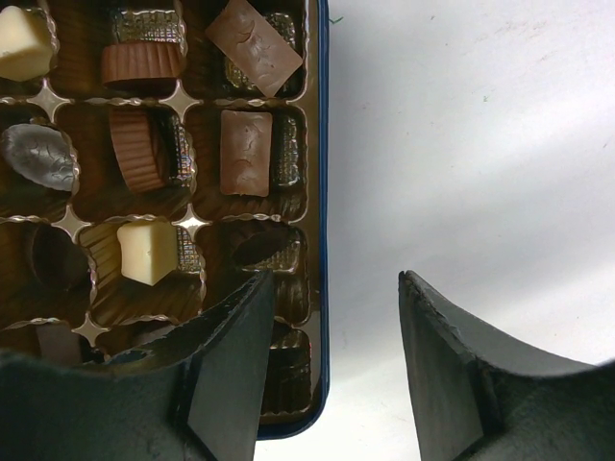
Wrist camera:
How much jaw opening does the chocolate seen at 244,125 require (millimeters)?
19 millimeters
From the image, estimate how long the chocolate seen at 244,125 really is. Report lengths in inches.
1.3 inches
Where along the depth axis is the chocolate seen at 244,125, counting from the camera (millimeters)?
163 millimeters
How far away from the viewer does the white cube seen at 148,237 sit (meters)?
0.170 meters
